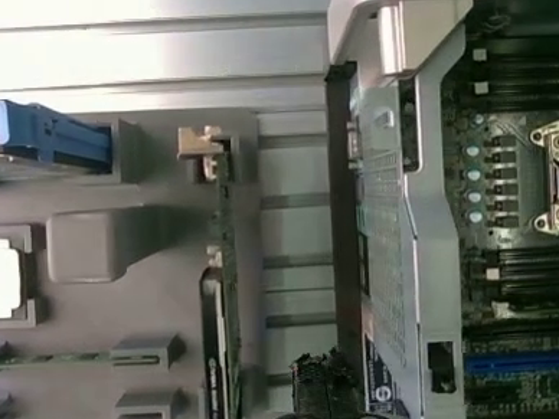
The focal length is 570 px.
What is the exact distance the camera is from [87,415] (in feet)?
1.231

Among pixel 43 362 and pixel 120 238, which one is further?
pixel 43 362

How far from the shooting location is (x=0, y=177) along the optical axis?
0.337 m

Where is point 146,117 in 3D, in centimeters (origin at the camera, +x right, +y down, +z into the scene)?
(-8.6, -6.0, 37.1)

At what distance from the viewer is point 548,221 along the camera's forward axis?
35.6cm

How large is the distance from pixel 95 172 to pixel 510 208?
253 millimetres

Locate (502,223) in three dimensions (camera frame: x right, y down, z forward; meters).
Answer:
(0.142, 0.009, 0.355)

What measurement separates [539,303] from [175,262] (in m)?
0.234

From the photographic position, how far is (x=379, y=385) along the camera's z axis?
1.189ft

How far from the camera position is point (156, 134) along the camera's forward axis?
0.371 meters

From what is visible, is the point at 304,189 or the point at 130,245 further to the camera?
the point at 304,189

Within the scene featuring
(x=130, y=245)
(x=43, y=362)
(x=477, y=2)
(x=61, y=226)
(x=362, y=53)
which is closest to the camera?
(x=477, y=2)

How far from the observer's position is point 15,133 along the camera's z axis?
0.215m

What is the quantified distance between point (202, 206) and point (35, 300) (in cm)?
12.1

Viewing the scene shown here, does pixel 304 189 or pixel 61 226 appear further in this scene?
pixel 304 189

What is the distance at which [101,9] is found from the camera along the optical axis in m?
0.375

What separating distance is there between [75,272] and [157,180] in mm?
147

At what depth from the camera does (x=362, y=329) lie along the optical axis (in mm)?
361

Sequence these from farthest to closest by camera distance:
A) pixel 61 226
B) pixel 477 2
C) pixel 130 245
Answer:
1. pixel 130 245
2. pixel 61 226
3. pixel 477 2

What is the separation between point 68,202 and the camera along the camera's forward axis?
0.369 meters

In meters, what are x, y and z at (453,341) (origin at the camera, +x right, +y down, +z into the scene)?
(0.065, 0.050, 0.210)

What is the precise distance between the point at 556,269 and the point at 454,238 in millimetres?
189

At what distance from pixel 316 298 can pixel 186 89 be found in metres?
0.163
